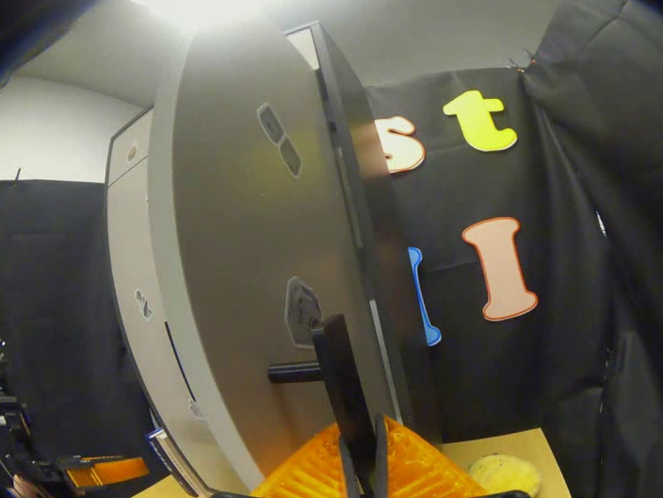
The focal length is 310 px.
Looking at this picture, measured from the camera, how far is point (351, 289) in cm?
26.4

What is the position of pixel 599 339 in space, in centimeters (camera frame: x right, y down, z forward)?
(75.6, 25.8, 57.0)

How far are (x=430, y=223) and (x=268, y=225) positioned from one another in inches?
28.36

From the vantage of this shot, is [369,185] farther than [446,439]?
No

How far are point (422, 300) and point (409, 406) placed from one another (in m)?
0.53

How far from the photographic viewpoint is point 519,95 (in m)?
0.77

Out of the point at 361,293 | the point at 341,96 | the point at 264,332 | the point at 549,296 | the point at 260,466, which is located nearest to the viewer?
the point at 260,466

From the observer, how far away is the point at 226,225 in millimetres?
120

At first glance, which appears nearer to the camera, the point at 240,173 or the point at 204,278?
the point at 204,278

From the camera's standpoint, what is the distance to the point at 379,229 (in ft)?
1.08

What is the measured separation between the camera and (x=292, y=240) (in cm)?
17.8

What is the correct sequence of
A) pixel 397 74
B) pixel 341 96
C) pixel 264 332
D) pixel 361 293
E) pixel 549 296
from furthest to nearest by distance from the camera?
pixel 397 74
pixel 549 296
pixel 341 96
pixel 361 293
pixel 264 332

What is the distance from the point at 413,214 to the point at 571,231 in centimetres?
47.2

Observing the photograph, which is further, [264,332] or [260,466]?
[264,332]

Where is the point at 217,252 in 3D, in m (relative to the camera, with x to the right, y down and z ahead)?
(-0.044, 0.000, 0.111)

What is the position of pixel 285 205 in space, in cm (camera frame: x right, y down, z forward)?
(-2.8, -3.0, 18.0)

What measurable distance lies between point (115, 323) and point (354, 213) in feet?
4.06

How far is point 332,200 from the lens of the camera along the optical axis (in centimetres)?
27.9

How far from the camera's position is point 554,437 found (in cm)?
56.9

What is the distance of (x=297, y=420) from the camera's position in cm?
12.0

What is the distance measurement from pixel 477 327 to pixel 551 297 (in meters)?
0.25

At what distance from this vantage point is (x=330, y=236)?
0.812ft

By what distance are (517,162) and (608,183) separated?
0.29 metres
